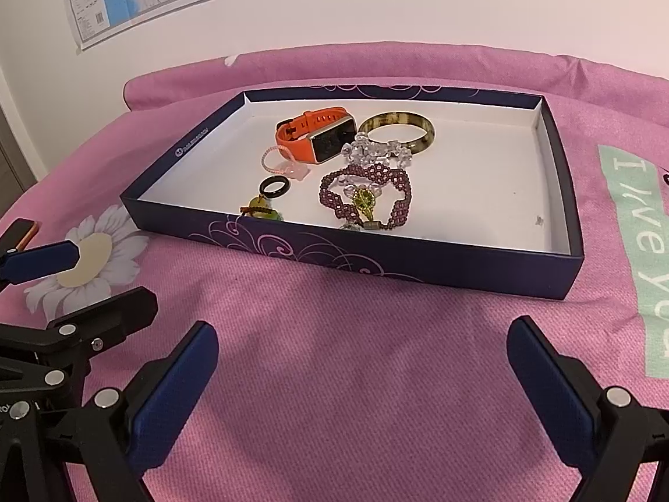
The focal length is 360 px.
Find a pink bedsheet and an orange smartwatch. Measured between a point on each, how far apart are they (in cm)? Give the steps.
Pink bedsheet: at (363, 432), depth ≈ 12.4 cm
Orange smartwatch: at (315, 137), depth ≈ 25.2 cm
Gap across the image ≈ 14.9 cm
Depth gap = 25.2 - 12.4 = 12.8 cm
Distance = sqrt(gap across the image^2 + depth gap^2) = sqrt(14.9^2 + 12.8^2) = 19.6 cm
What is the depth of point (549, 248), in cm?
17.9
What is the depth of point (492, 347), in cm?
14.2
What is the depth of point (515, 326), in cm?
10.4
